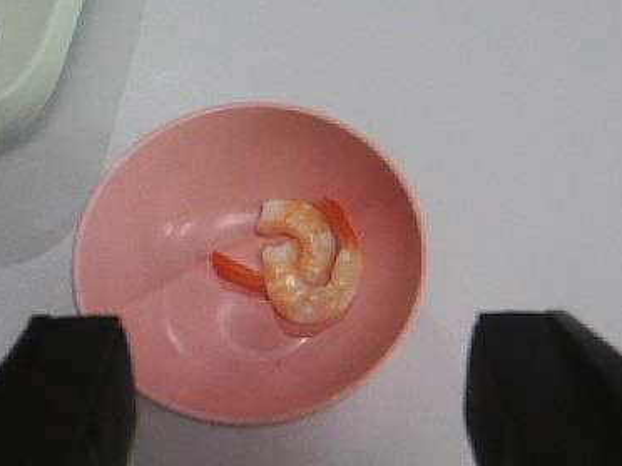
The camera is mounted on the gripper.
Estimate depth: the surface at (2, 54). In centimeters, please.
About 35 cm.
I'd like the distance from the camera to the surface at (325, 81). In centimeters, please.
About 42 cm.
In this picture, how far from the camera is the surface at (261, 299)? In centimeters, please.
About 36 cm.
